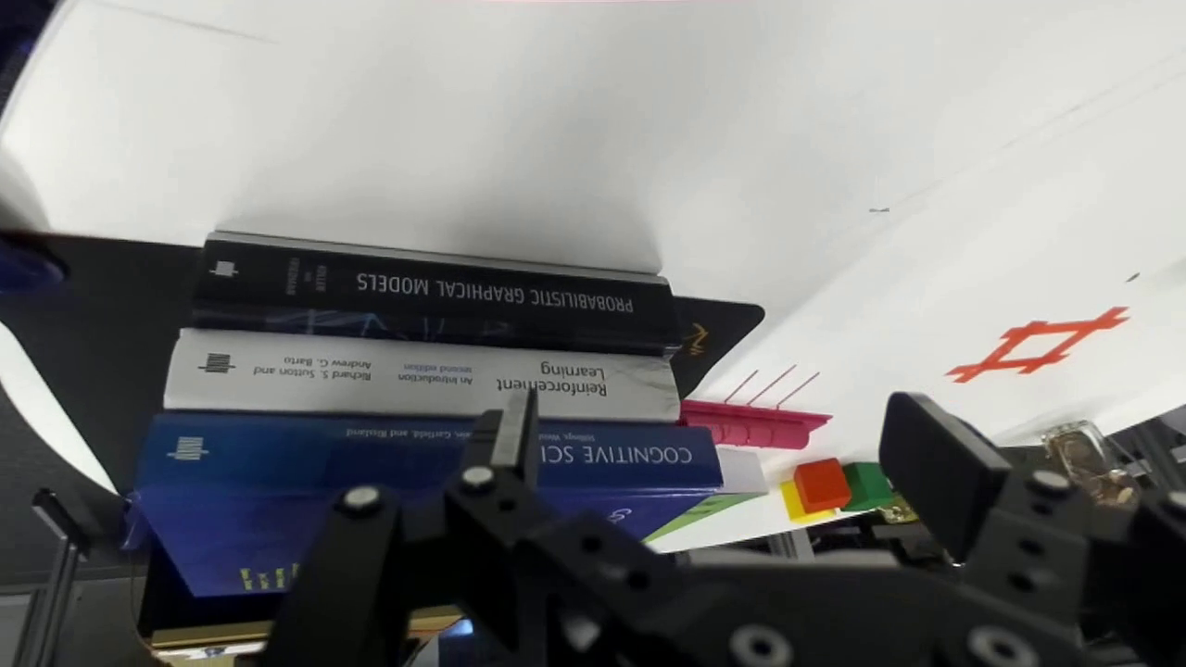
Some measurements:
Vertically in the image, from the green block @ (863,473) to the lowest book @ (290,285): up or down? Answer: up
Quick one: in the image, is the lowest book right of the green block @ (863,473) or left of it? Answer: left
If someone dragged the green block @ (863,473) to the lowest book, would that drag bring the object closer to the camera or farther from it? Answer: closer
